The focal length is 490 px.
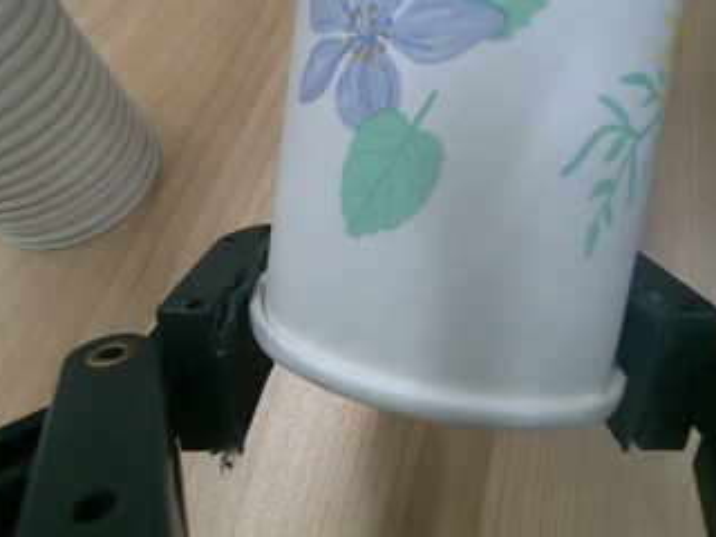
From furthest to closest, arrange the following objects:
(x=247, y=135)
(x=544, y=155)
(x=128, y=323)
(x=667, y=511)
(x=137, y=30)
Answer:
(x=137, y=30) > (x=247, y=135) > (x=128, y=323) > (x=667, y=511) > (x=544, y=155)

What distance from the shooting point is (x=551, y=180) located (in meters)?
0.046

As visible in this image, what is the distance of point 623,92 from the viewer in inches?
1.81

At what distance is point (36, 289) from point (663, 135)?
24.2cm

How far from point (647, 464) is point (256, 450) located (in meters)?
0.111

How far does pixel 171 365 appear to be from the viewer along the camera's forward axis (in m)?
0.066

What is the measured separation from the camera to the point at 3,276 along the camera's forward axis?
0.621 feet

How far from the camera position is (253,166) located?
19.7 centimetres

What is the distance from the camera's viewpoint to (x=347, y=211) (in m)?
0.051

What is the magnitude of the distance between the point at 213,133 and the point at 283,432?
129 mm

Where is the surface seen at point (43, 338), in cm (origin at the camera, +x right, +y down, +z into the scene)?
(-10.9, 2.4, 17.4)

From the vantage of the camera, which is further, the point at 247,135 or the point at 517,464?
the point at 247,135

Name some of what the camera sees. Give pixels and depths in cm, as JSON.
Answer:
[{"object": "cup", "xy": [462, 202], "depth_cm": 4.7}]

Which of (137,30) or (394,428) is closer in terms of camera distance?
(394,428)

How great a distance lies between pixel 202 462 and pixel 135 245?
3.41 inches

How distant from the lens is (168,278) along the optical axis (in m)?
0.178

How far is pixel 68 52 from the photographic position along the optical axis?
0.155m

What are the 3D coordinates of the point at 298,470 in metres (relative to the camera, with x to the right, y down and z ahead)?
(-0.017, 0.059, 0.142)
